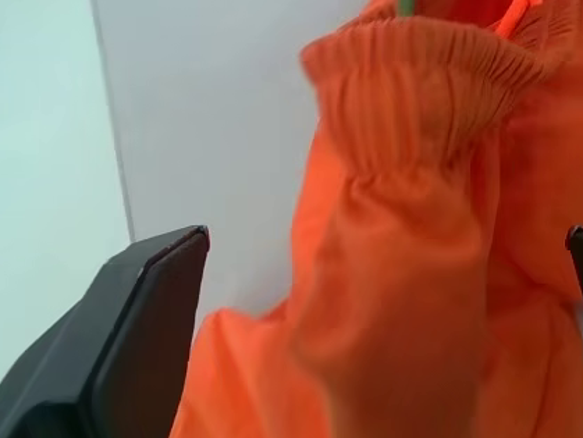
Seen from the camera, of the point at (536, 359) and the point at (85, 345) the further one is the point at (536, 359).
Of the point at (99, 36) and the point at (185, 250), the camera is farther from the point at (99, 36).
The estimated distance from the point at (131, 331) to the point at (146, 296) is 0.6 cm.
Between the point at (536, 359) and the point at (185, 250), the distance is 12.1 cm.
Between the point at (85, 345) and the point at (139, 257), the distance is 1.9 cm.
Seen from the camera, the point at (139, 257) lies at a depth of 8.3 cm.
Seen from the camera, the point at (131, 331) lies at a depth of 6.9 cm.
